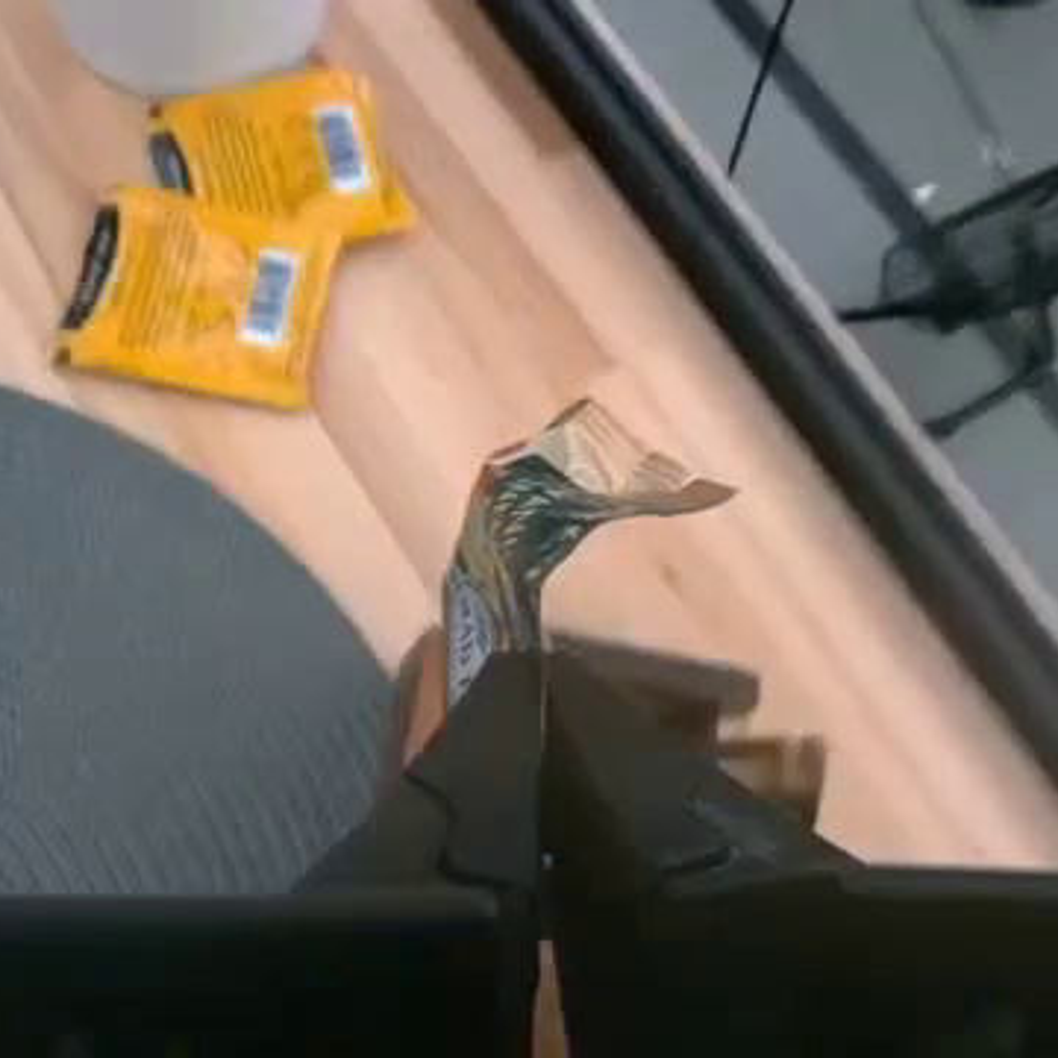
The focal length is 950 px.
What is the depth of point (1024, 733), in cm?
28.3
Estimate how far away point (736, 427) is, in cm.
30.4
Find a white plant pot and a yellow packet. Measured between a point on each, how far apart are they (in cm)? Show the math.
White plant pot: pixel (195, 48), depth: about 29.6 cm
Yellow packet: pixel (201, 292), depth: about 28.3 cm
Offset in the image plane: about 8.0 cm
Depth offset = 29.6 - 28.3 = 1.3 cm
Distance = sqrt(offset in the image plane^2 + depth offset^2) = sqrt(8.0^2 + 1.3^2) = 8.1 cm
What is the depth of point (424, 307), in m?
0.301
